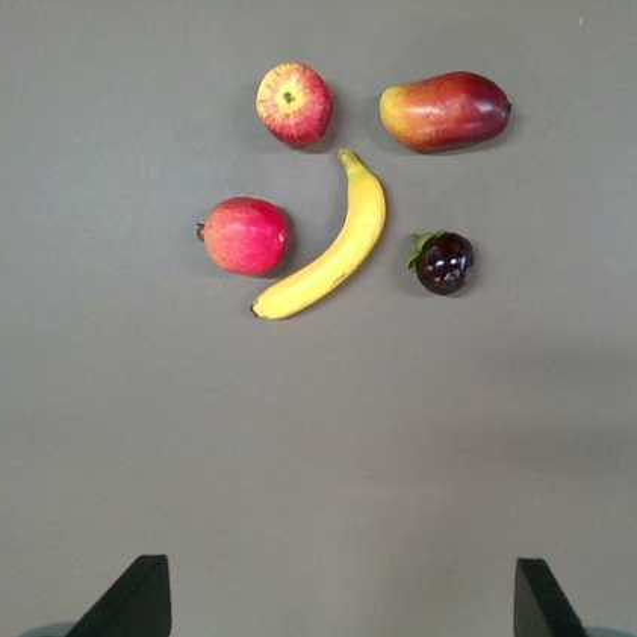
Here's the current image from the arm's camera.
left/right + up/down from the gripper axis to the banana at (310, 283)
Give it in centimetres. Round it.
Left: 6 cm, then up: 11 cm.
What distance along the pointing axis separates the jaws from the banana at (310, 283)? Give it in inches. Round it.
17 in.
